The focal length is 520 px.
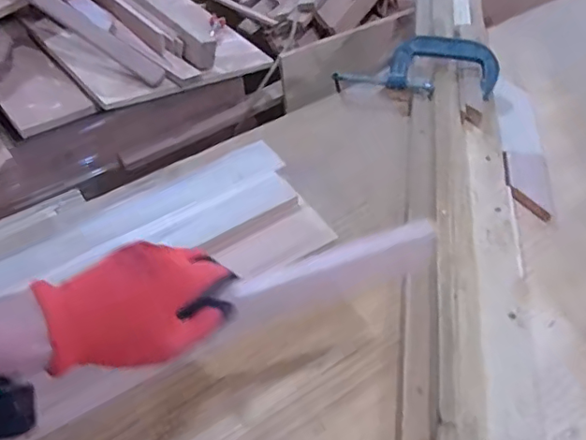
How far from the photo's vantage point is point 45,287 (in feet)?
1.176

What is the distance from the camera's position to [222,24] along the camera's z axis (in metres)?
1.295

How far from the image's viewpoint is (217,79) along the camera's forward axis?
1.148 metres

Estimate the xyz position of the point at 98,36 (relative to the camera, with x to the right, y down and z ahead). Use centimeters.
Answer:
(-40.8, -38.4, 110.2)

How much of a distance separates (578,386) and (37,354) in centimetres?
52.1

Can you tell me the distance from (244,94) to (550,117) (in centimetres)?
68.2

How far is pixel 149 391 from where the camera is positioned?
0.546 metres

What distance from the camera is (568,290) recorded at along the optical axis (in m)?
0.637

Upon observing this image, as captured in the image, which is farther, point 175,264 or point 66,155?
point 66,155

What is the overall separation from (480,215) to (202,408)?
1.377 ft

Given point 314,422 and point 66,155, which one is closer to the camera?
point 314,422

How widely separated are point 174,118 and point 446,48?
2.069 feet

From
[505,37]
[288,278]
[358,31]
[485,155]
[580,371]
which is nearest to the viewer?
[288,278]

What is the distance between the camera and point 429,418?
1.641 ft

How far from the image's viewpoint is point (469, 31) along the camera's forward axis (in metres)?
1.014

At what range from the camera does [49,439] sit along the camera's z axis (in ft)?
1.695

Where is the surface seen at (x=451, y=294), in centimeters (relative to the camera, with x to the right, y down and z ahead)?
(17.5, 8.2, 57.9)

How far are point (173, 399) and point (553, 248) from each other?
19.79 inches

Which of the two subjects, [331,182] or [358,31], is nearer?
[331,182]

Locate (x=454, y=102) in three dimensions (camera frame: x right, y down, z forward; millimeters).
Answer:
(256, -186, 832)

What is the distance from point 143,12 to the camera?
1.159m

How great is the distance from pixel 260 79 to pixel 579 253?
820 millimetres

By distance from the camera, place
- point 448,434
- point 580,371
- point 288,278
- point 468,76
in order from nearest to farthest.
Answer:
point 288,278
point 448,434
point 580,371
point 468,76
